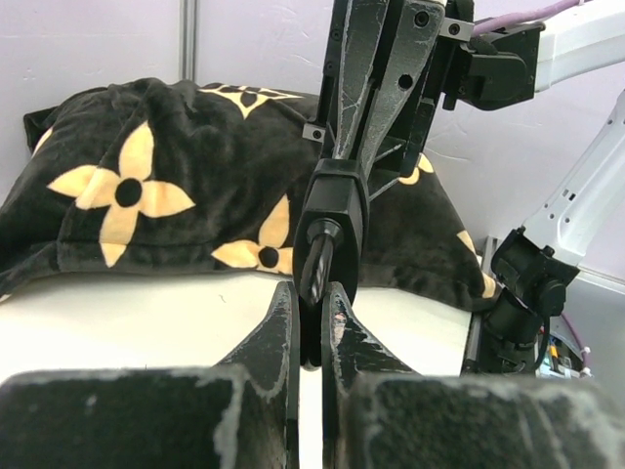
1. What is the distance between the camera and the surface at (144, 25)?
0.819 m
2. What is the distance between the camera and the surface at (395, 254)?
0.610 m
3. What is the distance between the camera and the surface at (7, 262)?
0.495 m
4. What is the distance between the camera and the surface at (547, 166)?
0.754 m
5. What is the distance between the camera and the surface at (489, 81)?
0.313 m
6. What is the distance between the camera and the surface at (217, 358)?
0.466 m
